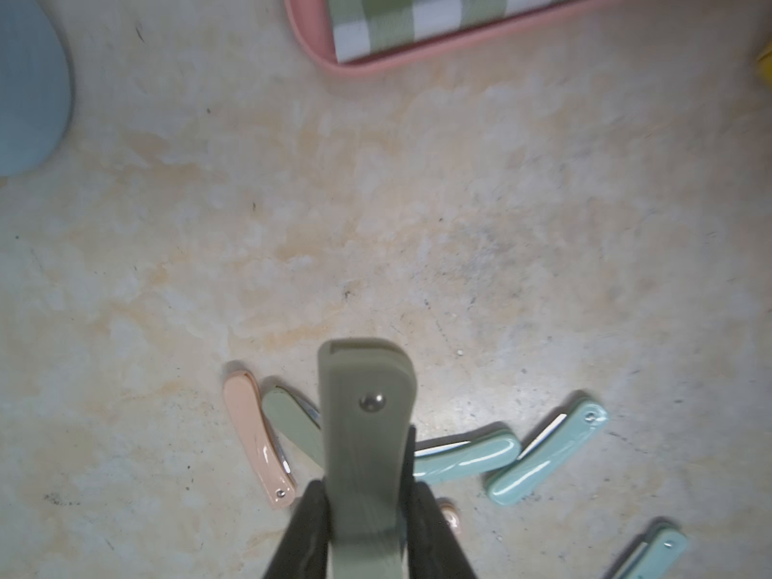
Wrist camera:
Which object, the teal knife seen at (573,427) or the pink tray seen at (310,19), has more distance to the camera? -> I'd go with the teal knife.
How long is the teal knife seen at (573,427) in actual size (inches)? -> 3.7in.
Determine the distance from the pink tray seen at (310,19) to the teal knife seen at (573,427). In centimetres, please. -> About 28.1cm apart.
